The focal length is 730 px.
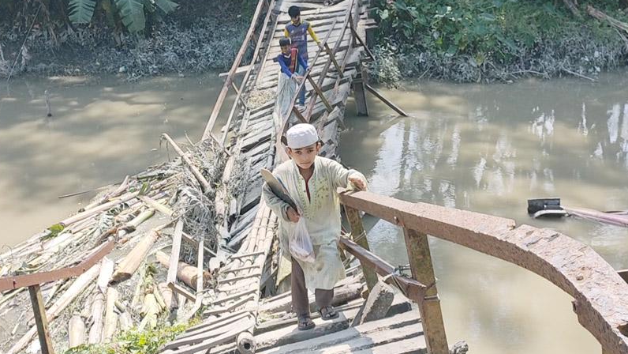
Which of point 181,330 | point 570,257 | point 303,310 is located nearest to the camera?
point 570,257

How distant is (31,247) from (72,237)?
1.71ft

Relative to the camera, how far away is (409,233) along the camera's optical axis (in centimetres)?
275

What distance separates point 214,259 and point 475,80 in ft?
29.6

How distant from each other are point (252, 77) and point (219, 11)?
20.7 ft

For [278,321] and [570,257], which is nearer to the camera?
[570,257]

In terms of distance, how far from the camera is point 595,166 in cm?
1028

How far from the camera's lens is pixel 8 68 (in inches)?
605

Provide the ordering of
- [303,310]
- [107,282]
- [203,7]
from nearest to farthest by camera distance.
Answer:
[303,310] → [107,282] → [203,7]

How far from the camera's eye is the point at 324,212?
12.5ft

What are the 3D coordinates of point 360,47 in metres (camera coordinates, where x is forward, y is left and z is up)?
(11.65, -0.75, 2.08)

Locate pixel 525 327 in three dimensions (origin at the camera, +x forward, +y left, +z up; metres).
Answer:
(6.69, -1.93, -1.37)

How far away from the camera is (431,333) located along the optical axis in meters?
2.73

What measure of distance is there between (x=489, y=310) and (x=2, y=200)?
6.56 meters

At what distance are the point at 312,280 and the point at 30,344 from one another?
11.1 feet

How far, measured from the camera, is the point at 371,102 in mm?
13420

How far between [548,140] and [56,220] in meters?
7.31

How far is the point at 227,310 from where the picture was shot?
180 inches

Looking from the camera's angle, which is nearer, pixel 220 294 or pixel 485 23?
pixel 220 294

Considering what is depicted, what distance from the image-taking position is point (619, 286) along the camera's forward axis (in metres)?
1.61

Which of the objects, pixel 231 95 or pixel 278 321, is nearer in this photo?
pixel 278 321

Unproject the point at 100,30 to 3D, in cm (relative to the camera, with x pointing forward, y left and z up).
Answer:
(1597, 471, 323)

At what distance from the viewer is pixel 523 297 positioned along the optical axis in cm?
715
